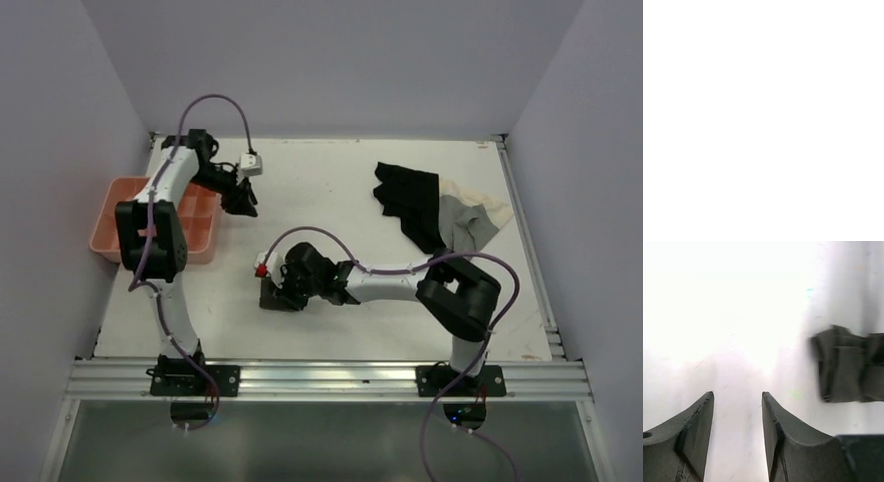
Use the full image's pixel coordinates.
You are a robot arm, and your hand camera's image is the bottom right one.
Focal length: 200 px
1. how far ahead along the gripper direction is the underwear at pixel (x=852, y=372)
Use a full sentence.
Depth-wise, along the approach, the underwear at pixel (x=852, y=372) lies in front of the fingers by 80 mm.
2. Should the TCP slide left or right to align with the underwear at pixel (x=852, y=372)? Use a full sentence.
The side of the gripper that the underwear at pixel (x=852, y=372) is on is the right.
